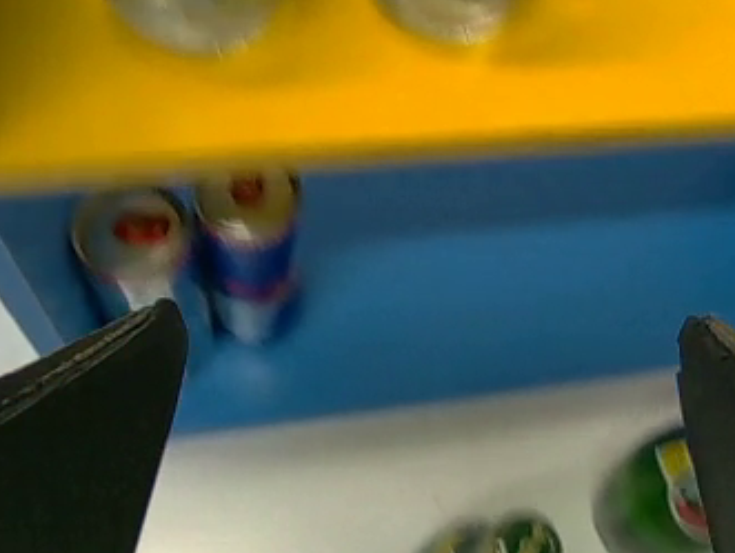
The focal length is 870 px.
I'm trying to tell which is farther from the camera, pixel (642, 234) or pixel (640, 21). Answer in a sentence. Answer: In this photo, of pixel (642, 234) and pixel (640, 21), the more distant one is pixel (642, 234).
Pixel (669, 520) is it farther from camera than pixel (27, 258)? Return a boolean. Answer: true
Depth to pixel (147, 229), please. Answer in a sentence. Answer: The z-distance from the camera to pixel (147, 229) is 40.1cm.
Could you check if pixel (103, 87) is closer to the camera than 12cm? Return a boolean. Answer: false
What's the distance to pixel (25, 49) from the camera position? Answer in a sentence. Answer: Seen from the camera, pixel (25, 49) lies at a depth of 27.6cm.
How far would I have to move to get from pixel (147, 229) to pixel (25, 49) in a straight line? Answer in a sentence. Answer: The distance from pixel (147, 229) to pixel (25, 49) is 13.4cm.
